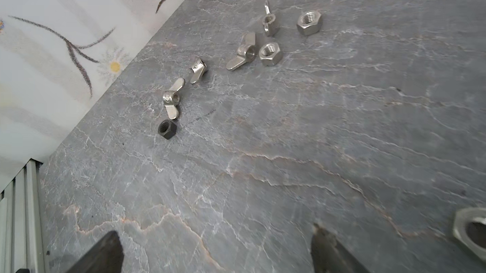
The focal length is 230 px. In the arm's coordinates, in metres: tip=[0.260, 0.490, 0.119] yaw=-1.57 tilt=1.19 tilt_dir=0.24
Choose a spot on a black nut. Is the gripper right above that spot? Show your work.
Black nut: at (167, 129)
Going straight down, the gripper lands at: (286, 269)
Error right in the picture ≈ -0.125 m
Error up in the picture ≈ 0.152 m
Picture right, in the arm's axes = (cos(yaw), sin(yaw)) = (cos(-1.57), sin(-1.57)) = (0.001, -1.000)
Picture up, in the arm's axes = (-sin(yaw), cos(yaw)) = (1.000, 0.001)
Move = error right × picture right + error up × picture up = -0.125 × (0.001, -1.000) + 0.152 × (1.000, 0.001) = (0.152, 0.125) m
Target = tip + move = (0.260, 0.490) + (0.152, 0.125) = (0.412, 0.615) m
Distance to move = √(0.152² + 0.125²) = 0.197 m
Lined up (within 0.02 m)? 0.197 ≥ 0.02, so no
